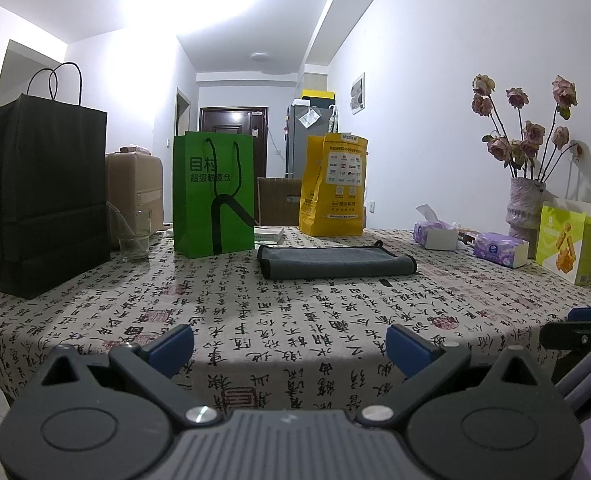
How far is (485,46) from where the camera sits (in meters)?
0.891

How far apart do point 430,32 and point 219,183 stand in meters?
1.531

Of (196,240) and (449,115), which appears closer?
(196,240)

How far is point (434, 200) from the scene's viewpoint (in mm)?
1457

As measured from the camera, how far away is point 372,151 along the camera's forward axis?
2318 millimetres

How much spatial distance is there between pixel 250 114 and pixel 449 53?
415.0cm

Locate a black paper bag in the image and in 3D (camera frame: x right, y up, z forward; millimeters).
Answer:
(46, 194), at (-408, 81, 365)

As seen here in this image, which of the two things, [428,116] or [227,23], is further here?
[227,23]

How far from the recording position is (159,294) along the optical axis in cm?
41.4

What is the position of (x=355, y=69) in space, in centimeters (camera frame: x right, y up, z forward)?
(59.3, 168.6, 259.8)

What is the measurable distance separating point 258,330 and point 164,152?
3.367m

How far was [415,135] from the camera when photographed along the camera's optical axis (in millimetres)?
1610

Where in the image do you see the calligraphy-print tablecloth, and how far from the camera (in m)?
(251, 318), 0.358 m

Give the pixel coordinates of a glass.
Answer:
[134,235]

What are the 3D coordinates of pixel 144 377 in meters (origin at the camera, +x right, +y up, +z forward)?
(-0.041, -0.036, 0.067)

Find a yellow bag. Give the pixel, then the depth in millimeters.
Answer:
[334,185], 852 millimeters

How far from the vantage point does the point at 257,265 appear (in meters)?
0.582

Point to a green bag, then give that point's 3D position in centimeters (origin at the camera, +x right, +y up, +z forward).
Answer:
(213, 194), at (-17.4, 9.8, 62.4)

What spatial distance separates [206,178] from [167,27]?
330.2 cm

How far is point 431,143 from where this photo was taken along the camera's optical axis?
1.441m

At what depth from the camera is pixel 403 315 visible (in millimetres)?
377

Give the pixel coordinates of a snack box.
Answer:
(566,242)
